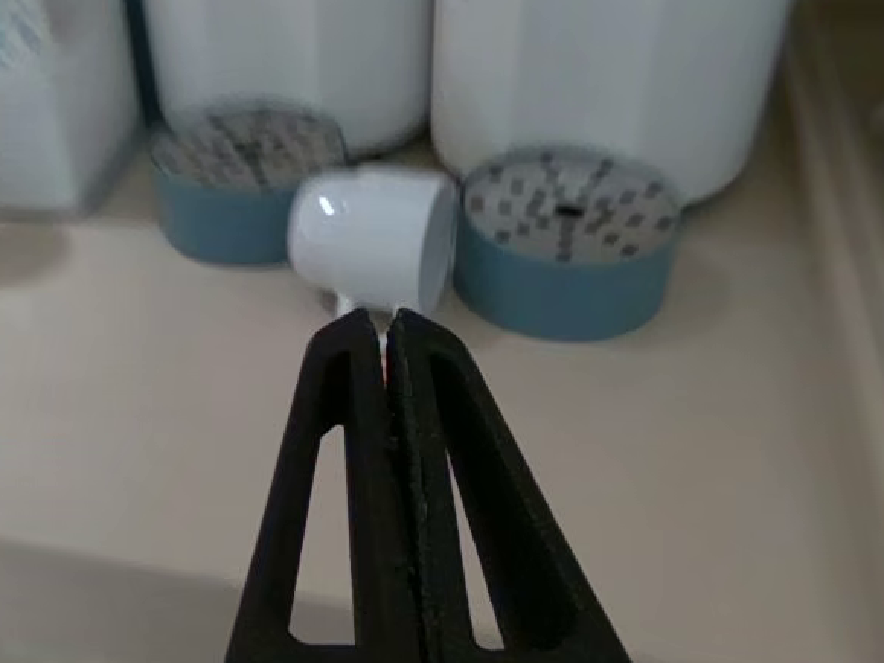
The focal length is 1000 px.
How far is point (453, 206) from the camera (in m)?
0.53
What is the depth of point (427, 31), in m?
0.63
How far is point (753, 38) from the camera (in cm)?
53.6
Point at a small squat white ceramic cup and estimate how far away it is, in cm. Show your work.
Location: (375, 215)
Edge pixels: (287, 240), (454, 240)
Apparent span = 454 - 287 = 167 px
Actual span ~ 8.8 cm
Depth = focal length * actual span / apparent span = 1000 * 8.8 / 167 = 52.7 cm
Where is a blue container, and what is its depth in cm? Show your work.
Location: (572, 215)
Edge pixels: (459, 234), (675, 256)
Apparent span = sqrt((675 - 459)**2 + (256 - 234)**2) = 217 px
Actual span ~ 10.9 cm
Depth = focal length * actual span / apparent span = 1000 * 10.9 / 217 = 50.2 cm
